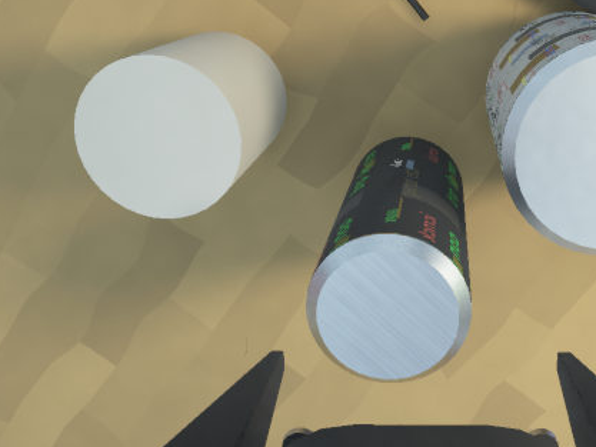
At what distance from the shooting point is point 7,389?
0.437 meters

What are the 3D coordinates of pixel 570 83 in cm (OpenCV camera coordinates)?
(8.4, -4.4, 21.6)

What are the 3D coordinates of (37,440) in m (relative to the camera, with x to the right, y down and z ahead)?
(-0.143, 0.122, 0.446)

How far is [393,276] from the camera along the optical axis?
0.734 ft

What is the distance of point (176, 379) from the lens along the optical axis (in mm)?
415

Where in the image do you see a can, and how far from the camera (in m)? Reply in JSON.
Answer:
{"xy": [395, 267], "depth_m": 0.223}

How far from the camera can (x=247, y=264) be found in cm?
38.3

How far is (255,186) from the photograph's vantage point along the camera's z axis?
367mm

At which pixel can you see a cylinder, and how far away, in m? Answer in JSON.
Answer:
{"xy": [179, 122], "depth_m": 0.276}

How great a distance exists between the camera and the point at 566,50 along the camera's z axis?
21.7 centimetres

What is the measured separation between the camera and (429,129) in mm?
340

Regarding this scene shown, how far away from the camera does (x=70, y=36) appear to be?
1.175 feet
